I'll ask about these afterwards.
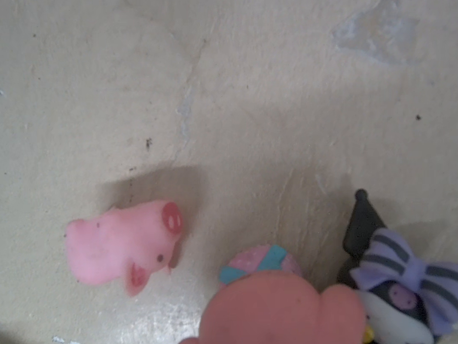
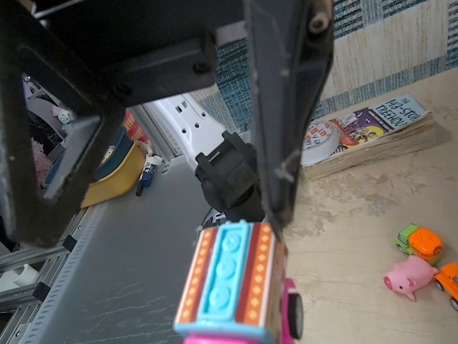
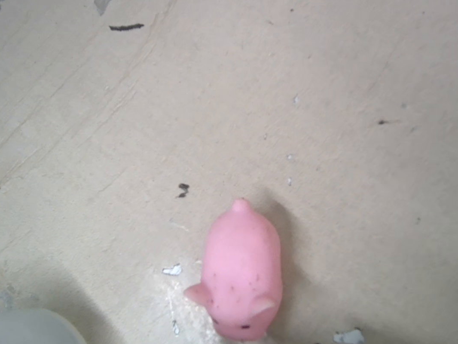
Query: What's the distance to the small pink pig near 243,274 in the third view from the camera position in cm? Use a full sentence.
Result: The camera sees the small pink pig near 243,274 in the third view at a depth of 10.1 cm.
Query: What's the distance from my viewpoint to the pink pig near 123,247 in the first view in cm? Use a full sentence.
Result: The camera sees the pink pig near 123,247 in the first view at a depth of 10.2 cm.
